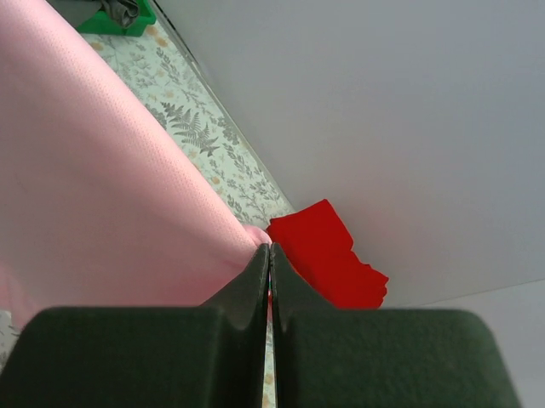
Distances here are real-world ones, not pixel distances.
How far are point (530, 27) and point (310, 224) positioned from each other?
451 mm

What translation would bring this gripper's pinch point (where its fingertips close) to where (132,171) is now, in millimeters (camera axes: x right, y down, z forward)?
(-62, -36, 0)

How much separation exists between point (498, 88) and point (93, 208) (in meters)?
0.587

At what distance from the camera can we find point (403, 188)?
0.664 m

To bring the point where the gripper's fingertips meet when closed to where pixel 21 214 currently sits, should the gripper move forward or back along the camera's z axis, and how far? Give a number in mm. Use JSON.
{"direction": "forward", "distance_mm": 23}

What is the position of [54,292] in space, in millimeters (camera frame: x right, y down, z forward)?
(-126, 49, 192)

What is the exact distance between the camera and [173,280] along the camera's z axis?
17.0 centimetres

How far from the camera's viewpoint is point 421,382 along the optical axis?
0.029 meters

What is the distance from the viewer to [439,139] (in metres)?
0.589

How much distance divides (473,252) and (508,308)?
0.360ft

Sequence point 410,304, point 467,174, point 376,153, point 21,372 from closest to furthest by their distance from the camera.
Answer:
point 21,372
point 467,174
point 376,153
point 410,304

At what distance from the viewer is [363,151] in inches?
26.85

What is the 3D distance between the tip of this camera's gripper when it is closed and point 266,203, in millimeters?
640

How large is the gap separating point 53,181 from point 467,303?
0.725 meters

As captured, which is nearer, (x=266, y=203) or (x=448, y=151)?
(x=448, y=151)

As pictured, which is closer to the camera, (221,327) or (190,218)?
(221,327)

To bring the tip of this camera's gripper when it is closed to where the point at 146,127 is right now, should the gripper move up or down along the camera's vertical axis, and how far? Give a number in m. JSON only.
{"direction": "up", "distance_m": 0.055}

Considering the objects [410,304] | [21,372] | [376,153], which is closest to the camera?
[21,372]

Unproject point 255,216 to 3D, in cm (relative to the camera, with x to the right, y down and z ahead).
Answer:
(-4.0, 1.9, 75.0)

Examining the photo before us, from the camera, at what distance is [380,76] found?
1.987ft

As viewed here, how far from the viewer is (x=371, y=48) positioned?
23.40 inches

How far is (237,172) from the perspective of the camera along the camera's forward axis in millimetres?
772

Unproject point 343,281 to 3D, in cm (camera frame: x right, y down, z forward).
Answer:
(13.0, 13.6, 61.4)

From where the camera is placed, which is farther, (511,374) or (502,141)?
(502,141)

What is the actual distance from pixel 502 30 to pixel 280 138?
0.452 meters

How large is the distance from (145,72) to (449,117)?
2.041 feet

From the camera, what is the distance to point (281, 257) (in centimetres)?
12.3
